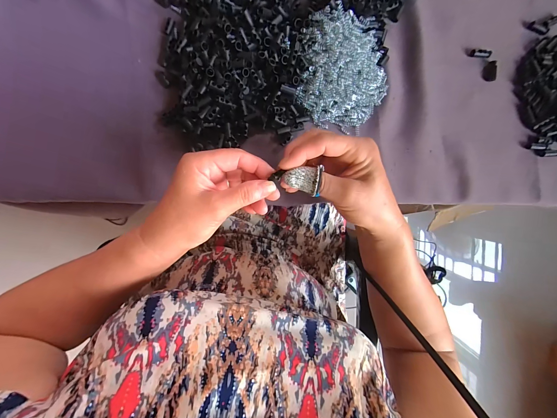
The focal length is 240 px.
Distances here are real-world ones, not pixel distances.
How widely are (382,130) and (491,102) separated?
0.159 m

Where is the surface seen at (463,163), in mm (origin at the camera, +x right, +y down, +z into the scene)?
(256, -63, 339)

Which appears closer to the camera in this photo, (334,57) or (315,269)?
(334,57)

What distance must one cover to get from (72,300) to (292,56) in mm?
341

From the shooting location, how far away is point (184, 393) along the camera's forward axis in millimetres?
172

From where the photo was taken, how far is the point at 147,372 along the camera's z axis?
0.574 ft

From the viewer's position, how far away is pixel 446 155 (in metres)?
0.336

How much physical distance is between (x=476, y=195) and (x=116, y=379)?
44.6cm

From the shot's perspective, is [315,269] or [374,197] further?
[315,269]

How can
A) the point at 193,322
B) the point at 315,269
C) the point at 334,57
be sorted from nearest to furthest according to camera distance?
the point at 193,322 < the point at 334,57 < the point at 315,269

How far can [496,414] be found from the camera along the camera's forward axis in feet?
4.379

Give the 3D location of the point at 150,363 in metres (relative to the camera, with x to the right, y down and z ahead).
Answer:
(-0.095, 0.115, 0.181)

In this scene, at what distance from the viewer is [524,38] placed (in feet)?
1.096

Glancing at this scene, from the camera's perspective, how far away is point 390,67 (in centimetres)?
32.4

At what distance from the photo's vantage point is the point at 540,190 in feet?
1.136

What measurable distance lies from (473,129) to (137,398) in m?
0.468

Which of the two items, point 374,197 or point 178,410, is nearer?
point 178,410

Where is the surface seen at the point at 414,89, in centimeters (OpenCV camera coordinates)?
(17.9, -15.8, 32.3)

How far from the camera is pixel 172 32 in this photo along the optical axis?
0.304 meters

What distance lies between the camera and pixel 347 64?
29.1 centimetres

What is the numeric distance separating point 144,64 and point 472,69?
429mm

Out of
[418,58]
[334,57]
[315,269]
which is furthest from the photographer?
[315,269]

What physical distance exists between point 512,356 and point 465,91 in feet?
5.086
